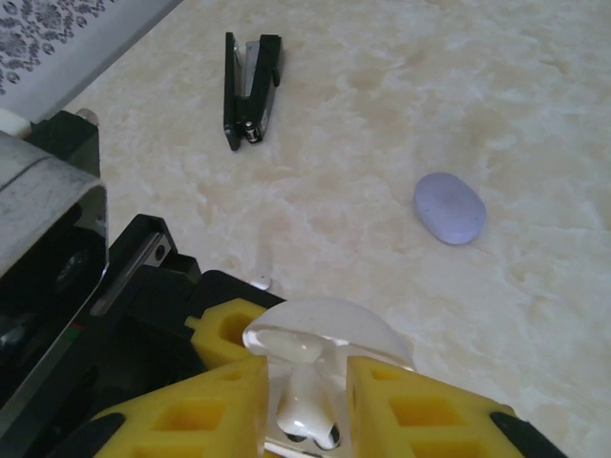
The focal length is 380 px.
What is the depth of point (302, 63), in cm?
43.4
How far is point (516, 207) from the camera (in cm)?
29.6
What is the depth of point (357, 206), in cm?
32.9
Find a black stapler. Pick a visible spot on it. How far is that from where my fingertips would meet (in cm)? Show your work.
Where the fingertips would meet: pixel (308, 374), depth ≈ 9.3 cm
Black stapler: pixel (249, 88), depth ≈ 39.5 cm
Forward = object depth - fingertip depth = 39.5 - 9.3 = 30.2 cm
Right of the fingertips ≈ -6.0 cm
Down from the fingertips ≈ -18.8 cm
Straight-line distance = √(forward² + right² + down²) = √(30.2² + (-6.0)² + (-18.8)²) = 36.1 cm
